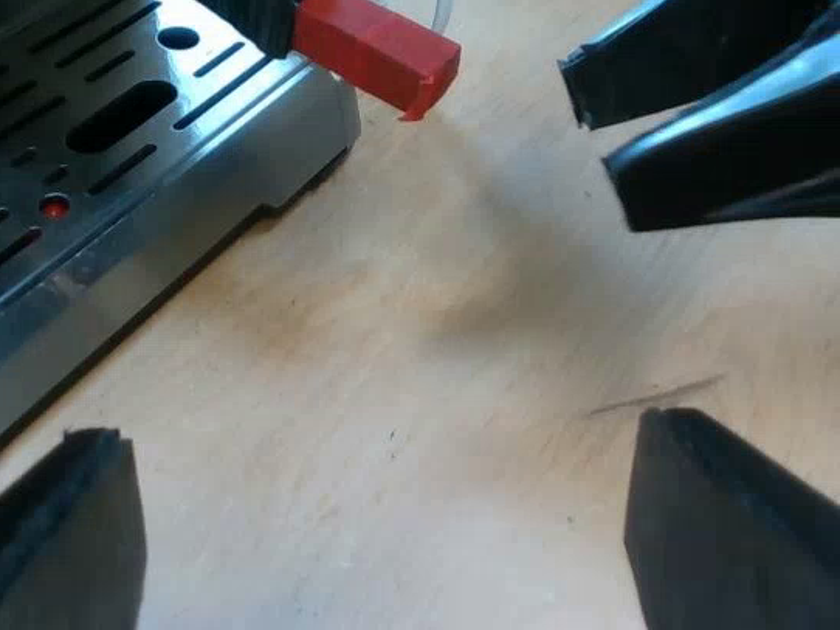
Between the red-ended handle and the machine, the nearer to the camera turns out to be the red-ended handle.
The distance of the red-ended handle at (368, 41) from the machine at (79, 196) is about 14.2 centimeters.
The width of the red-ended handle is 2.4 centimeters.
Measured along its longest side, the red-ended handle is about 4.9 centimeters.
